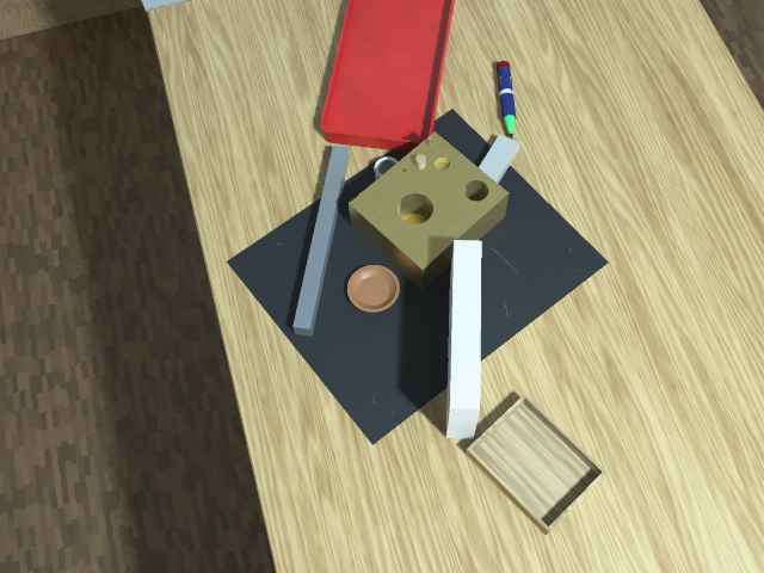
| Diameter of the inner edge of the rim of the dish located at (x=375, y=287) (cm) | 5.3 |
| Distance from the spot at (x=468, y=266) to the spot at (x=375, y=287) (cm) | 14.8 |
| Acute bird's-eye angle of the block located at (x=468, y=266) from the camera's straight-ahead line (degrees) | 7 |
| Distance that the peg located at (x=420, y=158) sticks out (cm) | 1.4 |
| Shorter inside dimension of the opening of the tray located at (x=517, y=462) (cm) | 8.2 |
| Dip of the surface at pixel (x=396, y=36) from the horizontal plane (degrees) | 0 |
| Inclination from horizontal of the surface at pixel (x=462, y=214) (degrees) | 0 |
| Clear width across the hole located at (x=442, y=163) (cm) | 1.7 |
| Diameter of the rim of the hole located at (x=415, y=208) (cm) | 4.1 |
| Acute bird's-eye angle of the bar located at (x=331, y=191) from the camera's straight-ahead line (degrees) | 13 |
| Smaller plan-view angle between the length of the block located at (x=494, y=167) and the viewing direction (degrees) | 34 |
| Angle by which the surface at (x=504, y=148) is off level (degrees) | 0 |
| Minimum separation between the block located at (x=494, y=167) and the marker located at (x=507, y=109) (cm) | 0.5 |
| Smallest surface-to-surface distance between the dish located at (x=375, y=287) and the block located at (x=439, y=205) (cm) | 1.0 |
